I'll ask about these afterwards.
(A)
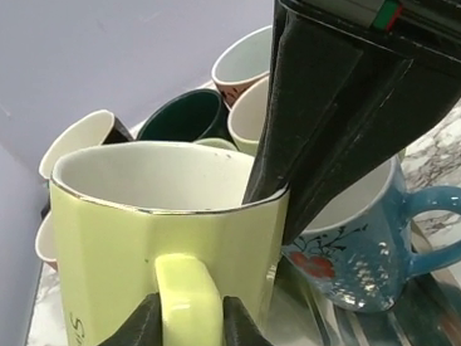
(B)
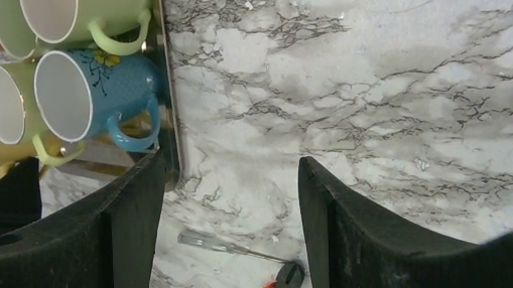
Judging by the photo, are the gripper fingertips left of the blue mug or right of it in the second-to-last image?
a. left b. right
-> a.
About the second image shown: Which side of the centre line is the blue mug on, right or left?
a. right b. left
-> b.
